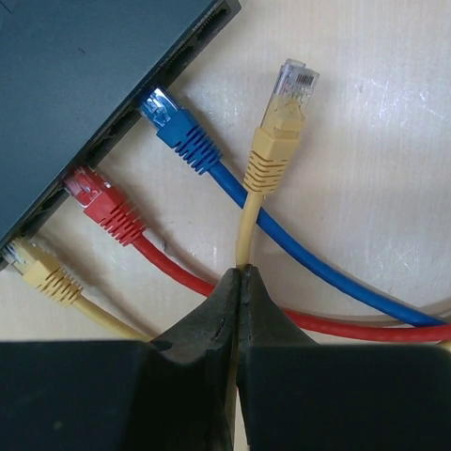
how wide would u say the red plug near (102, 202) is
Give it in millimetres.
15 millimetres
In the real world, how long is the red plug near (102, 202) in millimetres?
34 millimetres
Please report the distance between the lens and the red plug near (102, 202). Give it in millimetres.
143 millimetres
